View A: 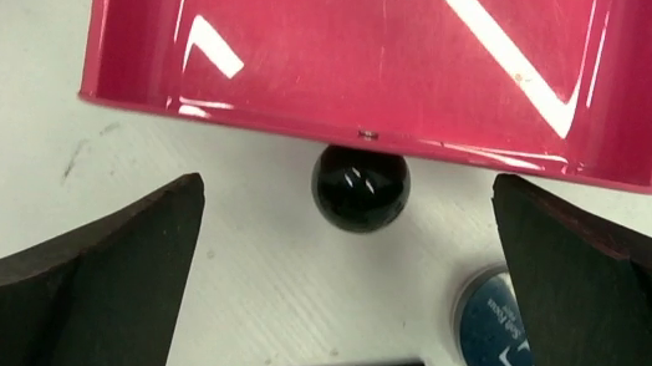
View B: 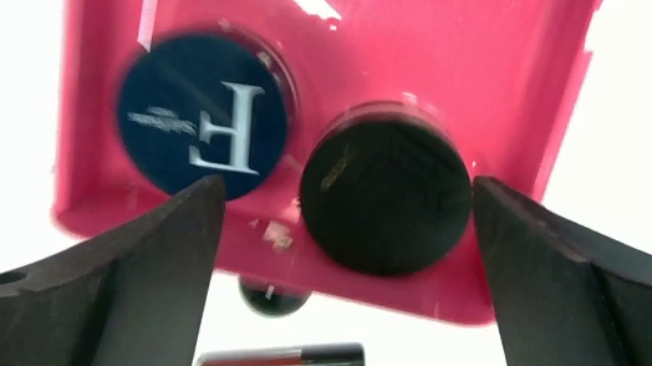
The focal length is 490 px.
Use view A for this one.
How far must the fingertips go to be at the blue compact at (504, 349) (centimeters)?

The distance from the fingertips to the blue compact at (504, 349) is 14.8 cm.

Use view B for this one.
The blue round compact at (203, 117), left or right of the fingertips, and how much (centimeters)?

Measured left/right from the fingertips, the blue round compact at (203, 117) sits 4.9 cm left.

